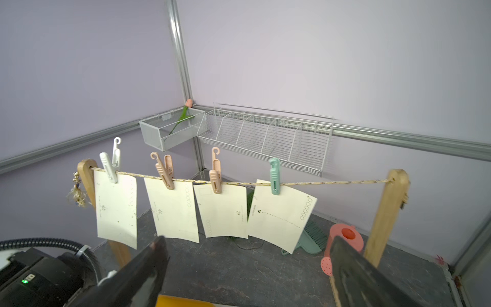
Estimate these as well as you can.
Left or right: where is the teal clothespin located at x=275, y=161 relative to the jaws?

Hmm, right.

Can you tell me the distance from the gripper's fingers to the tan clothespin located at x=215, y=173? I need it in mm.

Something like 176 millimetres.

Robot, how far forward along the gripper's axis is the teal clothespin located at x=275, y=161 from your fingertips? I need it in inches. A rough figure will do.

6 inches from the fingertips.

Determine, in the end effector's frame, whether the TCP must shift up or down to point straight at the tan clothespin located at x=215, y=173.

In the gripper's frame, the vertical direction toward the tan clothespin located at x=215, y=173 is down.

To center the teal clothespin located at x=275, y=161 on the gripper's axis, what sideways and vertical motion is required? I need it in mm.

Move 40 millimetres to the right and 41 millimetres down.

